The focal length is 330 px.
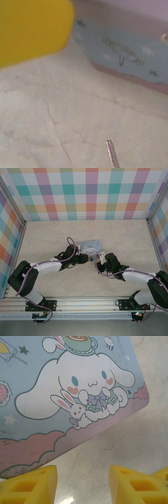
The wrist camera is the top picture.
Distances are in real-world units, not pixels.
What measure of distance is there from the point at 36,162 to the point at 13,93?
55 millimetres

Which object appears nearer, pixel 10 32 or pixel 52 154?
pixel 10 32

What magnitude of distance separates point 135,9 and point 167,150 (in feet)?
0.261

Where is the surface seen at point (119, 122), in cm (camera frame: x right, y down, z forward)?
(2.0, 2.2, 18.8)

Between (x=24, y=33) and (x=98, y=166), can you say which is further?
(x=98, y=166)

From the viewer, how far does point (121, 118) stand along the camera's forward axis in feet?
0.621

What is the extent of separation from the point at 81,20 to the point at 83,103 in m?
0.062

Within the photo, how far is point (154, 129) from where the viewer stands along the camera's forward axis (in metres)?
0.178

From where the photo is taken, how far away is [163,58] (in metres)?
0.146

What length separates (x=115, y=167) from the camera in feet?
0.564

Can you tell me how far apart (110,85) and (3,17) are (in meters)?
0.125

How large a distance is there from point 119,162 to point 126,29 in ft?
0.244

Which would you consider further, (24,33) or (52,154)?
(52,154)

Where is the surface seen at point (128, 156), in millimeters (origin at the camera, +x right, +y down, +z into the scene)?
(24, 39, 176)

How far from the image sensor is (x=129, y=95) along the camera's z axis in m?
0.194

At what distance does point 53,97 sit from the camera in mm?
216

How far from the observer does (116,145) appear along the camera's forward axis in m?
0.182

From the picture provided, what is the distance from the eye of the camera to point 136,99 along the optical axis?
0.627 ft

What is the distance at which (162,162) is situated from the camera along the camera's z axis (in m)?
0.167

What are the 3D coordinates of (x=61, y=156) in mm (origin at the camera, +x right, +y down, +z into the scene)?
(-13, 42, 192)
